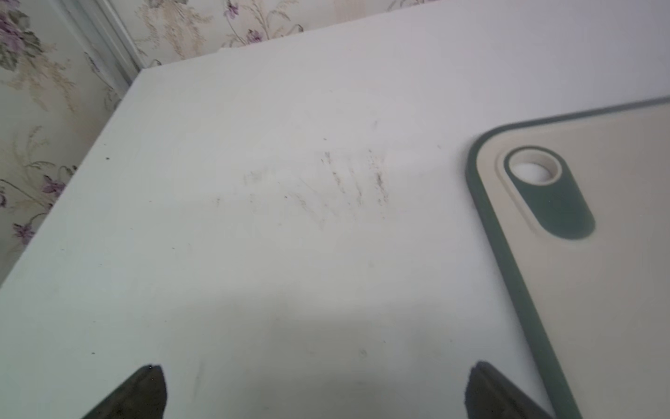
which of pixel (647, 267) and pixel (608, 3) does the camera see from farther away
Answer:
pixel (608, 3)
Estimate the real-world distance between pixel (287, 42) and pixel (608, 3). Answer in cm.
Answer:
32.5 cm
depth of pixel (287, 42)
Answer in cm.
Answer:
38.8 cm
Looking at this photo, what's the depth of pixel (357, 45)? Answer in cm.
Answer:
34.9 cm
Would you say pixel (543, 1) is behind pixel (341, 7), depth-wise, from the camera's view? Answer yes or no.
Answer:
no
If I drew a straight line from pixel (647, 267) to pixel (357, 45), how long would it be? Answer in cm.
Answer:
30.2 cm
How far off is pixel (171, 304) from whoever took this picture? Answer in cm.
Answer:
19.3 cm
